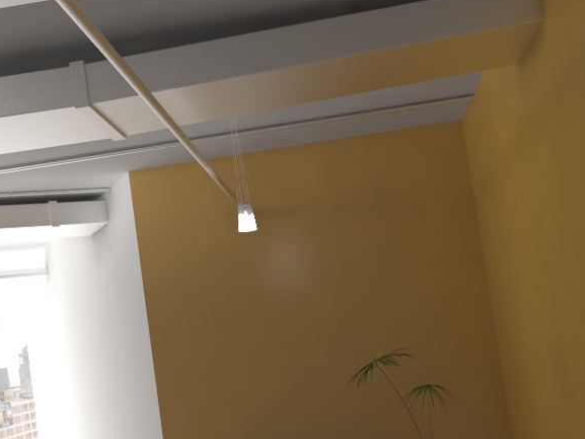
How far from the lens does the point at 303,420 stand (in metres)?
10.4

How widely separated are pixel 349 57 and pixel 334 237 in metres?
4.42

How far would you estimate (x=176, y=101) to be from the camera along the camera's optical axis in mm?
6800

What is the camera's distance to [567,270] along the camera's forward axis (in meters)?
6.59

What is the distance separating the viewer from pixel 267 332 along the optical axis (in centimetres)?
1055

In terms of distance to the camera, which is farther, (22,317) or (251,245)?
(22,317)

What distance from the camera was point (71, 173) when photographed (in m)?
10.6

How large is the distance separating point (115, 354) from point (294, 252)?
3.16 metres

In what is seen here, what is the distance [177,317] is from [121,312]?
52.9 inches

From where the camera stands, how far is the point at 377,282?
10.5 metres

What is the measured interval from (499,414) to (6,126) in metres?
6.39

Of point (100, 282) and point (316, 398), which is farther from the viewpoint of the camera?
point (100, 282)

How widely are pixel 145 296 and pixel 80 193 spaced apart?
1921 millimetres

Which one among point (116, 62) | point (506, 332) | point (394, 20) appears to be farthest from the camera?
point (506, 332)

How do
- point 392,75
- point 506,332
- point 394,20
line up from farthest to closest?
point 506,332
point 392,75
point 394,20

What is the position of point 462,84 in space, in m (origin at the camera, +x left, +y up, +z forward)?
(-1.73, 1.36, 9.22)

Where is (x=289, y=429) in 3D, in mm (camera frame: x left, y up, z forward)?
(36, -2452, 10370)

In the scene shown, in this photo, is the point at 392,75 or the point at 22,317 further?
the point at 22,317

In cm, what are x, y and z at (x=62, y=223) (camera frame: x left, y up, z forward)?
(296, -6, 1164)

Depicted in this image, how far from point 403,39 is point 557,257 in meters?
2.04

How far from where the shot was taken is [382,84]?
286 inches

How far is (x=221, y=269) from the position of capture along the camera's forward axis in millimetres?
10692

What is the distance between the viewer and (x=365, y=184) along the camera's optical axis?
1071 centimetres
